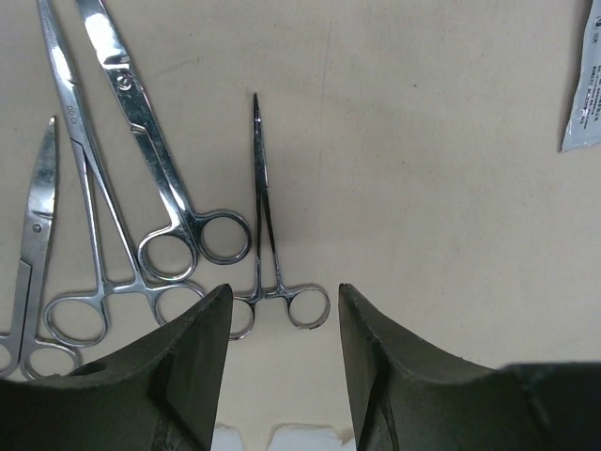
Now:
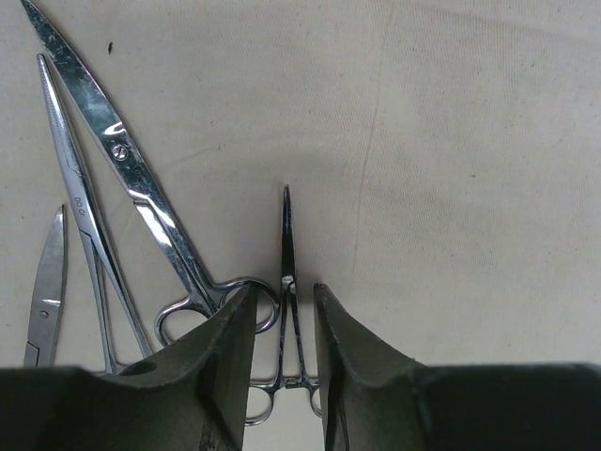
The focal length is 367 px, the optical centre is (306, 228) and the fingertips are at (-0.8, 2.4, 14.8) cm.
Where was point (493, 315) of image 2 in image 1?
[442, 220]
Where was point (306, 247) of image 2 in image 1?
[276, 156]
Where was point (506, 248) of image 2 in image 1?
[448, 154]
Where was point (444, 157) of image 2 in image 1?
[390, 68]
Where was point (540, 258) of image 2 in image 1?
[476, 164]
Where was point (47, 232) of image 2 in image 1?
[40, 142]
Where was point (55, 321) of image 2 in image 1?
[48, 236]
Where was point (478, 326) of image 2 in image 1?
[430, 231]
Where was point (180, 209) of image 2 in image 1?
[164, 121]
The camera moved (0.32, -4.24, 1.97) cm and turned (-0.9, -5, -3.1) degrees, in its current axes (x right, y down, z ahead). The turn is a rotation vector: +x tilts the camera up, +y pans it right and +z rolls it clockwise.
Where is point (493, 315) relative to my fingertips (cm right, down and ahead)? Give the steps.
Same point in image 1: (442, 220)
Lens distortion: small
Corrected for the turn = (442, 220) rotated by (0.9, 5, 3.1) degrees = (480, 222)
Disparity in y = 222 − 315 = -93 px
Pixels from centre = 222 − 228 = -6 px
Depth = (focal length × move down − pixels from centre × move ahead) / disparity = (367 × (-4.24) − (-6) × 1.97) / (-93) = (-1556.08 − (-11.82)) / (-93) = -1544.26 / (-93) = 16.6 cm
Right of the camera = (x − centre x) × depth / focal length = (493 − 306) × 16.6 / 367 = 8.5 cm
Down from the camera = (y − centre y) × depth / focal length = (315 − 228) × 16.6 / 367 = 3.9 cm
Offset = (right, down, depth) − fingertips = (8.5, 3.9, 16.6) − (-0.8, 2.4, 14.8) = (9.3, 1.5, 1.8) cm
Between the fingers? no
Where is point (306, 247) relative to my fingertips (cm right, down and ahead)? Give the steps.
Same point in image 1: (276, 156)
Lens distortion: small
Corrected for the turn = (276, 156) rotated by (0.9, 5, 3.1) degrees = (312, 150)
Disparity in y = 150 − 247 = -97 px
Pixels from centre = 150 − 228 = -78 px
Depth = (focal length × move down − pixels from centre × move ahead) / disparity = (367 × (-4.24) − (-78) × 1.97) / (-97) = (-1556.08 − (-153.66)) / (-97) = -1402.42 / (-97) = 14.5 cm
Right of the camera = (x − centre x) × depth / focal length = (306 − 306) × 14.5 / 367 = 0.0 cm
Down from the camera = (y − centre y) × depth / focal length = (247 − 228) × 14.5 / 367 = 0.8 cm
Offset = (right, down, depth) − fingertips = (0.0, 0.8, 14.5) − (-0.8, 2.4, 14.8) = (0.8, -1.6, -0.3) cm
Between the fingers? maybe
